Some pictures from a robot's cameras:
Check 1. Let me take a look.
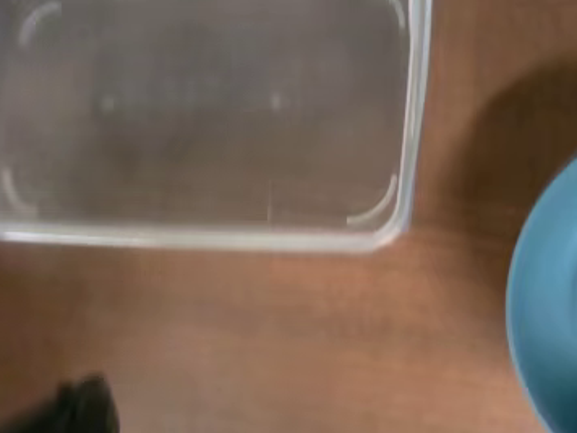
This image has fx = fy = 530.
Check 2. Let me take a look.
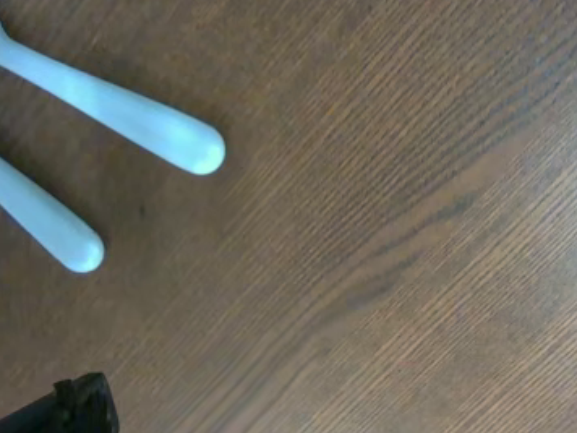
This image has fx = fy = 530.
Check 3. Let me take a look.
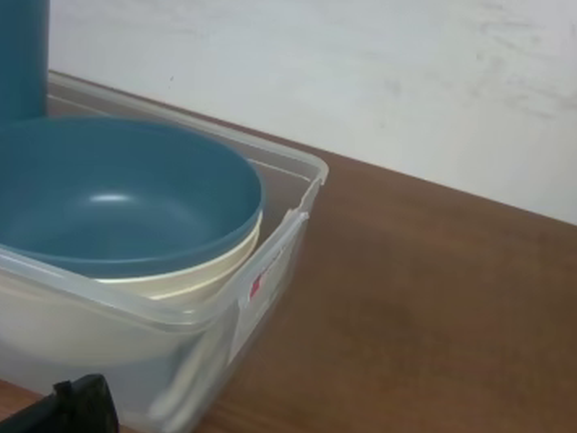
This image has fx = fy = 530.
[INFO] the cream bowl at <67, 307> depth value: 24.1 centimetres
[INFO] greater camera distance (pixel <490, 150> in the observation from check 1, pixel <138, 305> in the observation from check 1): pixel <138, 305> in the observation from check 1
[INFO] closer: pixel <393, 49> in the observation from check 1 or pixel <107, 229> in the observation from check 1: pixel <393, 49> in the observation from check 1
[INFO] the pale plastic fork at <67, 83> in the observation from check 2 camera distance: 24.0 centimetres
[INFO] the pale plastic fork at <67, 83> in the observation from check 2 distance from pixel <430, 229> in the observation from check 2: 16.8 centimetres
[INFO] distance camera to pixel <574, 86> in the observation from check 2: 20.0 centimetres
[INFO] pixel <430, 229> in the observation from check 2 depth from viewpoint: 22.5 centimetres
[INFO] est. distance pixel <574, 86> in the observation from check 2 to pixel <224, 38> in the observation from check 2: 14.8 centimetres
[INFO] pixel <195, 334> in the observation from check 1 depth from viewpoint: 33.2 centimetres
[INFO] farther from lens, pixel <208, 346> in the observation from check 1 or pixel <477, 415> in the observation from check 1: pixel <208, 346> in the observation from check 1
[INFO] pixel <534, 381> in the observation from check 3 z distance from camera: 34.5 centimetres
